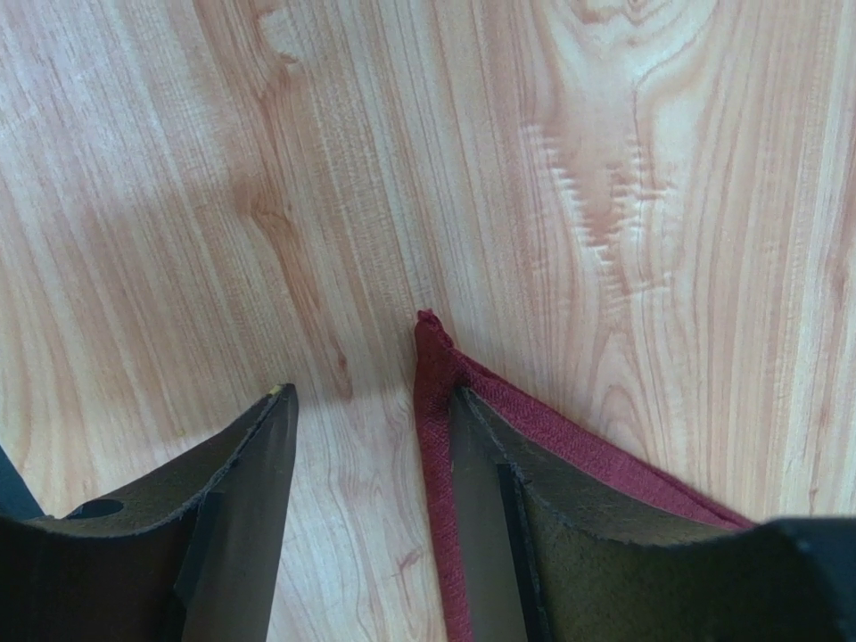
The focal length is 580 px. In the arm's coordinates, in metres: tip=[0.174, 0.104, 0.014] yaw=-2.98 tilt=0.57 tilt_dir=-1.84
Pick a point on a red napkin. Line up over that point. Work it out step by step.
Red napkin: pixel (448, 371)
Where the gripper would land: (363, 384)
Offset right in the image: about 0.022 m
Offset up in the image: about 0.005 m
Image right, in the arm's axes = (cos(yaw), sin(yaw)) = (cos(-2.98), sin(-2.98)) = (-0.987, -0.161)
Image up, in the arm's axes = (-sin(yaw), cos(yaw)) = (0.161, -0.987)
Move = offset right * image right + offset up * image up = 0.022 * (-0.987, -0.161) + 0.005 * (0.161, -0.987) = (-0.021, -0.008) m
New position = tip + move = (0.174, 0.104) + (-0.021, -0.008) = (0.153, 0.096) m
Distance to move = sqrt((-0.021)^2 + (-0.008)^2) = 0.022 m
Lined up already (within 0.02 m)? 0.022 >= 0.02, so no
